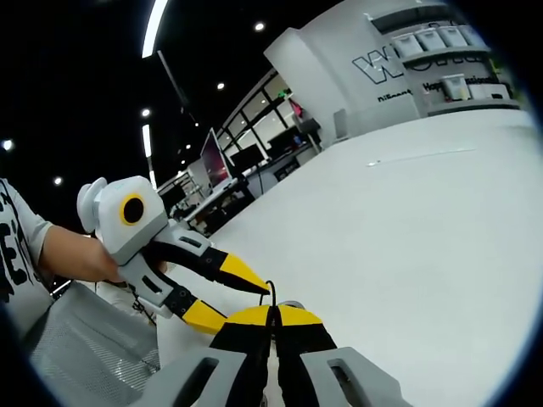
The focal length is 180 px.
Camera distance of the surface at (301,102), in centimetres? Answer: Approx. 215.9 centimetres.
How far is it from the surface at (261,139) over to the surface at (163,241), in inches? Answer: Approx. 175.5 inches.
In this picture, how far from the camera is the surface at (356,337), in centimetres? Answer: Approx. 9.9 centimetres.
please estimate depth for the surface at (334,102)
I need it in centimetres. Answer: Approx. 185.3 centimetres.
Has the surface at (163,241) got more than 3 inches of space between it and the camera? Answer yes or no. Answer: Yes.
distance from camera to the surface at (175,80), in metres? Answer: Approx. 0.416 metres.
